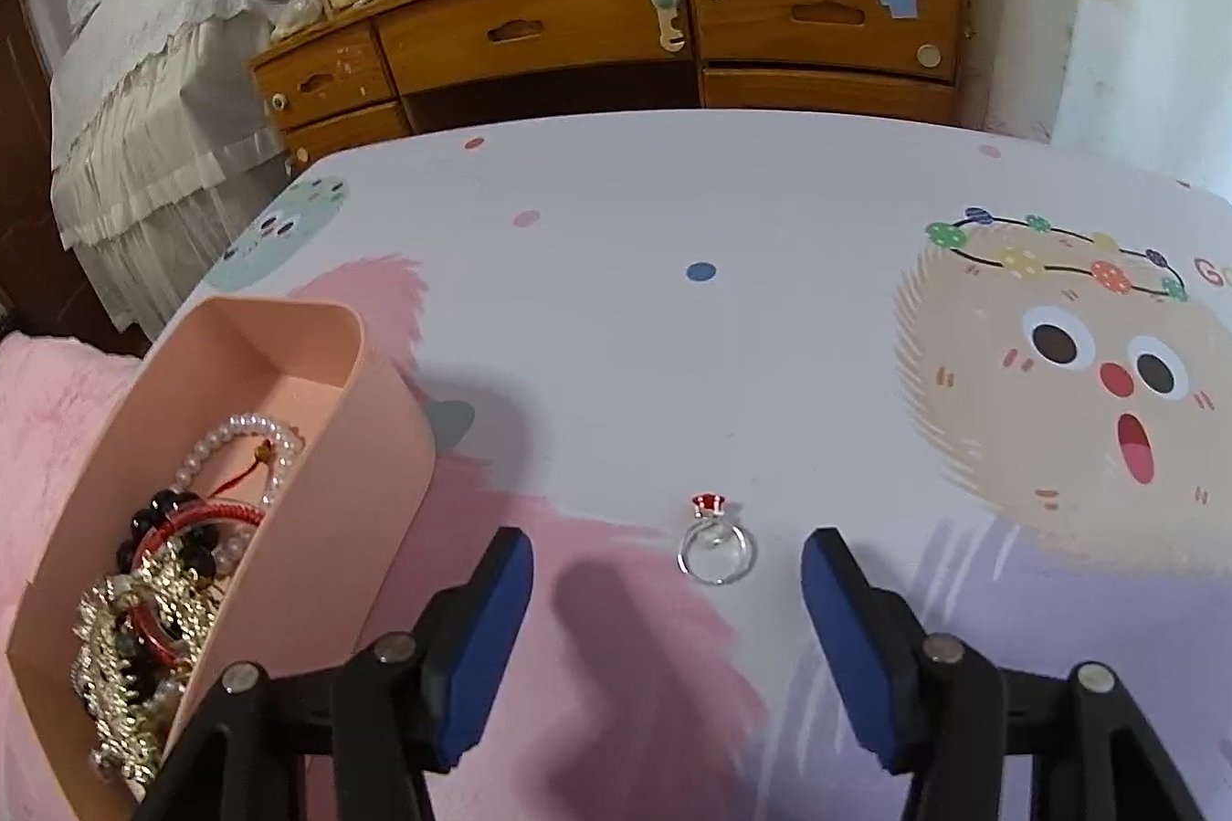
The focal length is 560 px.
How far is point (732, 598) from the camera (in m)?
0.124
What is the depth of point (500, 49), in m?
0.661
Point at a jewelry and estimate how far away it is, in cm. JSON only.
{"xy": [718, 552], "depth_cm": 13.2}
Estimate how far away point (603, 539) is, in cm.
13.8
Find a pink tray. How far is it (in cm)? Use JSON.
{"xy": [301, 366], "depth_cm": 17.9}
